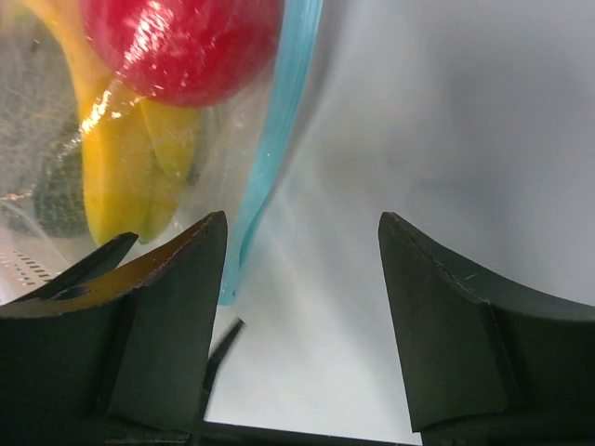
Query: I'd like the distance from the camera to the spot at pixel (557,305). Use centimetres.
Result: 7 centimetres.
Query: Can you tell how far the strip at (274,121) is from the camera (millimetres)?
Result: 201 millimetres.
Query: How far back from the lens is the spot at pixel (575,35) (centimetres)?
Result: 13 centimetres.
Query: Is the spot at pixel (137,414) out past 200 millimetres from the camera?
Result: No.
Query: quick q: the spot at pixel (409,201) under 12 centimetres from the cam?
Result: No.
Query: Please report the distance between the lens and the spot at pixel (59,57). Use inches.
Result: 8 inches.
